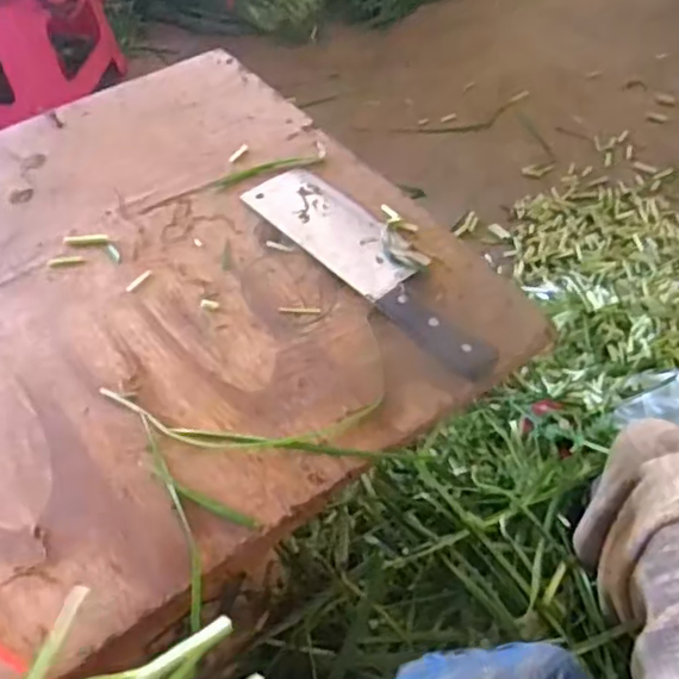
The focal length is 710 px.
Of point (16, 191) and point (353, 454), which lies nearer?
point (353, 454)

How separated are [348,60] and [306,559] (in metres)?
1.246

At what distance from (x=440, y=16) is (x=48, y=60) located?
2.910 feet

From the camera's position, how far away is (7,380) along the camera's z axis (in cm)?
51.8

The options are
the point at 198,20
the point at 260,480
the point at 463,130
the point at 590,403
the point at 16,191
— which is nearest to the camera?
the point at 260,480

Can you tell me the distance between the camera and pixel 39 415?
499 millimetres

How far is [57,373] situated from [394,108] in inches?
43.84

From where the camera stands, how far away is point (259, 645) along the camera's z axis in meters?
0.554

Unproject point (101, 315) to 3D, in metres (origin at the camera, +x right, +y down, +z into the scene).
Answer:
(-0.184, -0.019, 0.551)

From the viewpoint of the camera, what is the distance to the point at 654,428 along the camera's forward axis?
1.827ft

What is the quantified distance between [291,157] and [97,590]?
1.360 feet

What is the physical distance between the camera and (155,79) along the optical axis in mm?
774

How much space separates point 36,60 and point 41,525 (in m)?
1.099

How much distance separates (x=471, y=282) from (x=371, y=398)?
141mm

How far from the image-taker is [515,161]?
1.349 metres

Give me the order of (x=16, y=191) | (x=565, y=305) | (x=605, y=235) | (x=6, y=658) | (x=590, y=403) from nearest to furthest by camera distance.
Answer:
1. (x=6, y=658)
2. (x=16, y=191)
3. (x=590, y=403)
4. (x=565, y=305)
5. (x=605, y=235)

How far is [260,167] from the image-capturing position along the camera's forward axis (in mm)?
662

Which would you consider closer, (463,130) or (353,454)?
(353,454)

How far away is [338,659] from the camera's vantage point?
542 millimetres

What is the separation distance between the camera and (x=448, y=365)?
504 mm

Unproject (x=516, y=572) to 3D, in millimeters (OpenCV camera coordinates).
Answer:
(147, 193, 591)

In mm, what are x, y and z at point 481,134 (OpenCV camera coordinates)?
(275, -397, 1376)

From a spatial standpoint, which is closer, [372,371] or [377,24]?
[372,371]
